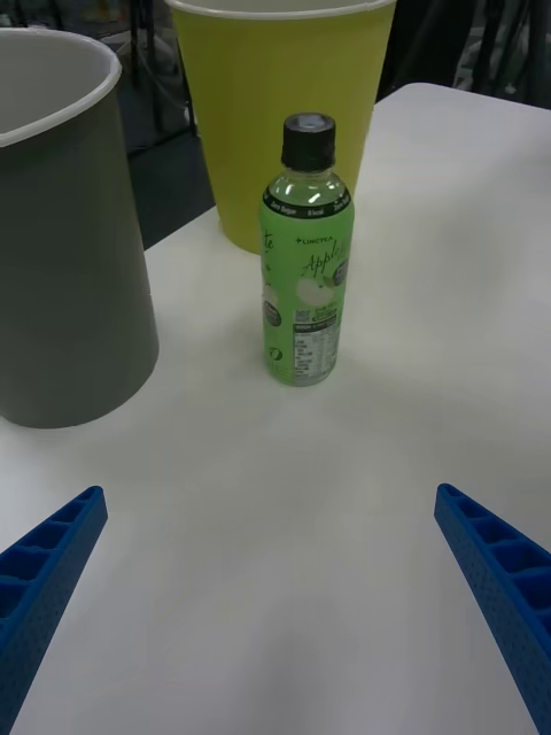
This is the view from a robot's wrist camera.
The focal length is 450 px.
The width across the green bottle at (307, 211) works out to 5.7 cm.
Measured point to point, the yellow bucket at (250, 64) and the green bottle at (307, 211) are 17.1 cm apart.
